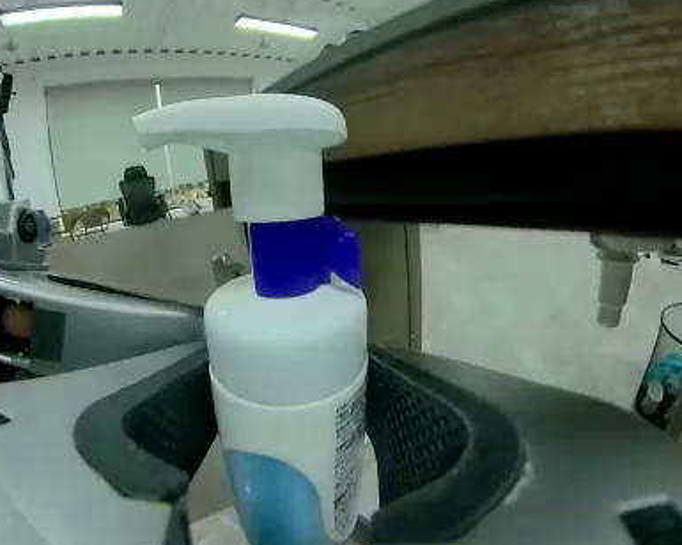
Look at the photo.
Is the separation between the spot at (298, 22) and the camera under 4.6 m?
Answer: yes
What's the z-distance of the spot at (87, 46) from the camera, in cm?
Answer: 164.5 cm
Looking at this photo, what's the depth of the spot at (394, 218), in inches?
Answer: 5.9 in
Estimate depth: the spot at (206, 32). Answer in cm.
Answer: 236.3 cm
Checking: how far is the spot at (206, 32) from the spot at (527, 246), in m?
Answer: 4.359 m
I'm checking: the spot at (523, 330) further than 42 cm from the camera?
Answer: yes
